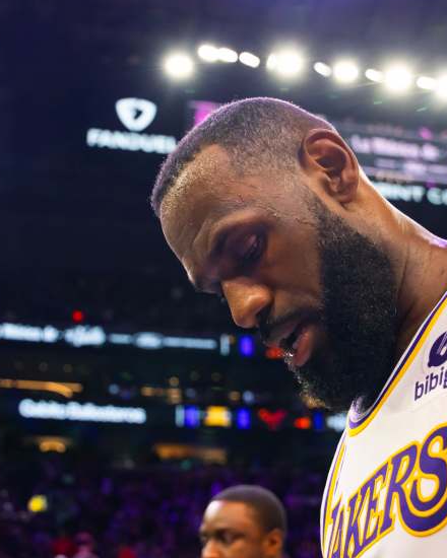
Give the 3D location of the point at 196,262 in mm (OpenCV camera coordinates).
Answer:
(-42, -26, 1232)

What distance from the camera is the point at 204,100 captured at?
976 cm

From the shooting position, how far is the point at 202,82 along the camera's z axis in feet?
32.6

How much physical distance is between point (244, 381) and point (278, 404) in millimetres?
1107

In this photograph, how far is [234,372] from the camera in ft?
58.2

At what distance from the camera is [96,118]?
9989 mm

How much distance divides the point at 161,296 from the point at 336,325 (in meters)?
16.4

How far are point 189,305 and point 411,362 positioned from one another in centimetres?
1643

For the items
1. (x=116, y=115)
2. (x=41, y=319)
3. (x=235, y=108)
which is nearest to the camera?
(x=235, y=108)

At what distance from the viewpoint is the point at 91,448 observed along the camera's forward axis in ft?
66.6

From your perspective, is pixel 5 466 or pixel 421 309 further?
pixel 5 466

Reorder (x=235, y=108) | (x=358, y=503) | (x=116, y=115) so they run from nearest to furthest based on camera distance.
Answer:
1. (x=358, y=503)
2. (x=235, y=108)
3. (x=116, y=115)

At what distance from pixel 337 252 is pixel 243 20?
393 inches

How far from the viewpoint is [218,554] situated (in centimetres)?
318

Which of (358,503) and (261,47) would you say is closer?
(358,503)

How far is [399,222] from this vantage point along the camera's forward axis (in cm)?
122

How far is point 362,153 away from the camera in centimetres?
887

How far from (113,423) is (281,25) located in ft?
38.0

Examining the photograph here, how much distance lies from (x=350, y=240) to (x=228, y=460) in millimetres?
20931

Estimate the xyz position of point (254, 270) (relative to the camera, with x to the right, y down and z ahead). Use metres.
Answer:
(0.05, -0.01, 1.18)

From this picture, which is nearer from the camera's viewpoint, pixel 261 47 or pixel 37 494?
pixel 261 47

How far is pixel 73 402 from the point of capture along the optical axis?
702 inches

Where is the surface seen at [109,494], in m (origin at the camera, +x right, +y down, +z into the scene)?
(-2.39, 4.52, 16.38)
